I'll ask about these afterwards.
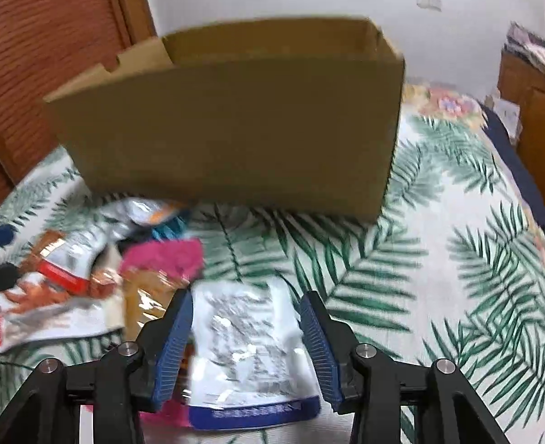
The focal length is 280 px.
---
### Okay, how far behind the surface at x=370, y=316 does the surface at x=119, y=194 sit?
109 millimetres

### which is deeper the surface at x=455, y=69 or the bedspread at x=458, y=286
The surface at x=455, y=69

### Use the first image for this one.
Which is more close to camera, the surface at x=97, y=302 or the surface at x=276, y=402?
The surface at x=276, y=402

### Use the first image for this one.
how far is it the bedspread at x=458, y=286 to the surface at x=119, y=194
320 millimetres

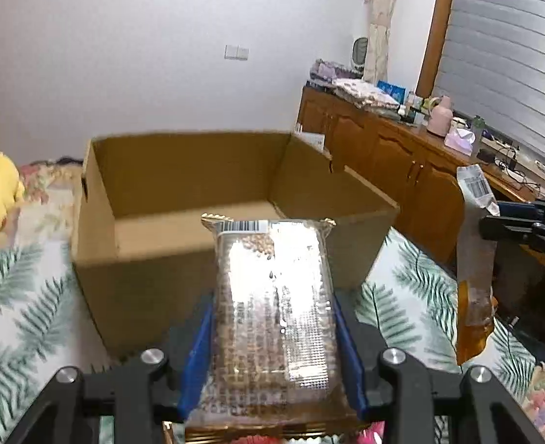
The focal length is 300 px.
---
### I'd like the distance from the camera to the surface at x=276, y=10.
1728 millimetres

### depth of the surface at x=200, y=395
78 millimetres

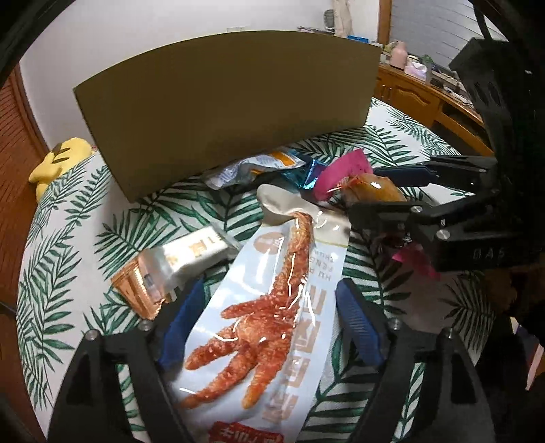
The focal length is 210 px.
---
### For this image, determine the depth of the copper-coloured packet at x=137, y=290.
104 millimetres

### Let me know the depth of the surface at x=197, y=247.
121 millimetres

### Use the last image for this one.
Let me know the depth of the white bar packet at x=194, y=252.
117 millimetres

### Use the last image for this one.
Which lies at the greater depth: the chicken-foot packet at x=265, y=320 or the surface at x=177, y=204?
The surface at x=177, y=204

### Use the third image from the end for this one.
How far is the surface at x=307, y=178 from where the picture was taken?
192 millimetres

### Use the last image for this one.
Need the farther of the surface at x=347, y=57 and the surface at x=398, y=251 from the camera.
The surface at x=347, y=57

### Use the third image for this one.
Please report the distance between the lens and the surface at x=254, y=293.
105 millimetres

